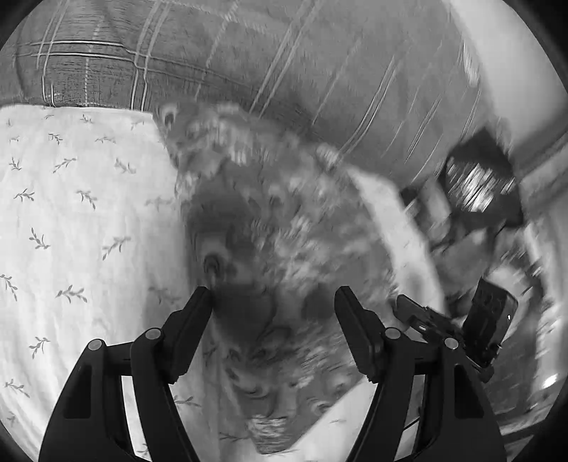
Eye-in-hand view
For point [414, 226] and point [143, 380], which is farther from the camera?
point [414, 226]
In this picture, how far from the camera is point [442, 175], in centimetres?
around 41.2 centimeters
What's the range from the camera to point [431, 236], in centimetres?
around 42.3 centimeters
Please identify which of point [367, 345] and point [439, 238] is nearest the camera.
point [367, 345]
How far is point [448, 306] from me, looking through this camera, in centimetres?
around 38.7 centimeters
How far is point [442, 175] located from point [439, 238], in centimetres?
around 15.6 centimeters
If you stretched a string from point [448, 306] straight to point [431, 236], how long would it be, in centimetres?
around 17.9 centimeters
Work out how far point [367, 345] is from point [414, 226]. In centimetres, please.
around 47.2 centimeters
